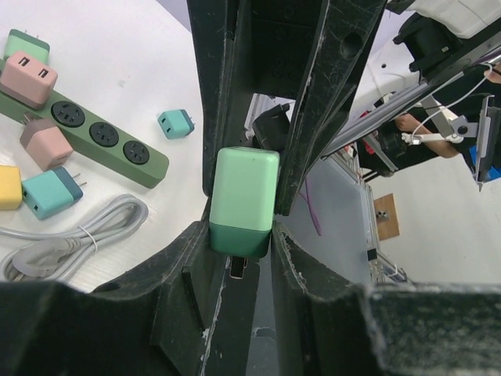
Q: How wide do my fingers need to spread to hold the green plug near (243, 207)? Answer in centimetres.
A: 2.5 centimetres
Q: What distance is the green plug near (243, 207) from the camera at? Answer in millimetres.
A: 125 millimetres
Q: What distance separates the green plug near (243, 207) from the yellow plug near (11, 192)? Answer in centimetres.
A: 28.5 centimetres
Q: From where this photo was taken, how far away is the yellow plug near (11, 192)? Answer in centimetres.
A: 29.3 centimetres
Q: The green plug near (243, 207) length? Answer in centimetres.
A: 4.6 centimetres
